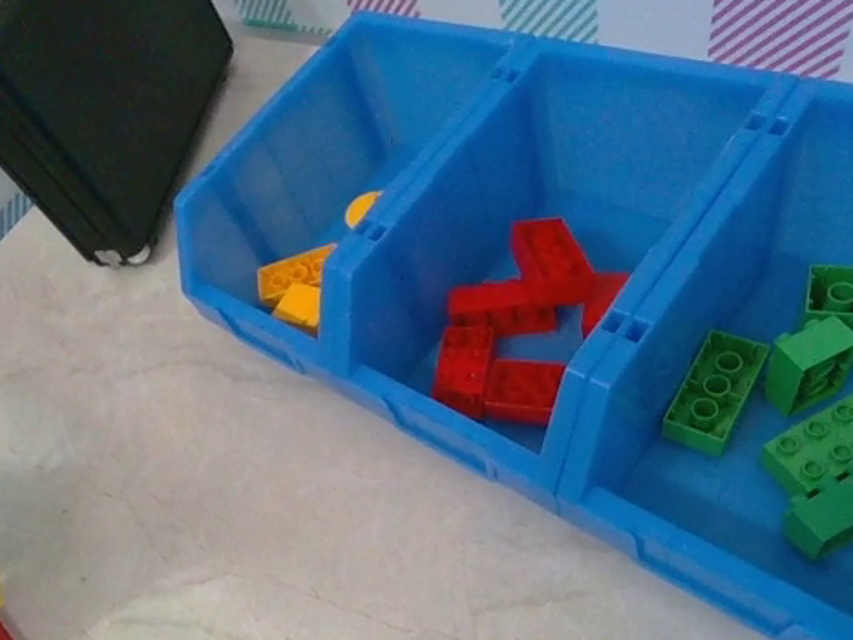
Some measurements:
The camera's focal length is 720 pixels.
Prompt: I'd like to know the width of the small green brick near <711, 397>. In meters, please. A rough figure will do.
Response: Best guess: 0.03m.

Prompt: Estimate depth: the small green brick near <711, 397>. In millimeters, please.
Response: The small green brick near <711, 397> sits about 383mm away.

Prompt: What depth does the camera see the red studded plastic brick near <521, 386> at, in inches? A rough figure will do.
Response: Looks like 17in.

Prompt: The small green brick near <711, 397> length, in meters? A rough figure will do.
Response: It measures roughly 0.07m.

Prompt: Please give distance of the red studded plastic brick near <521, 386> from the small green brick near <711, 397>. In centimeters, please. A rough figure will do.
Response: My estimate is 10cm.

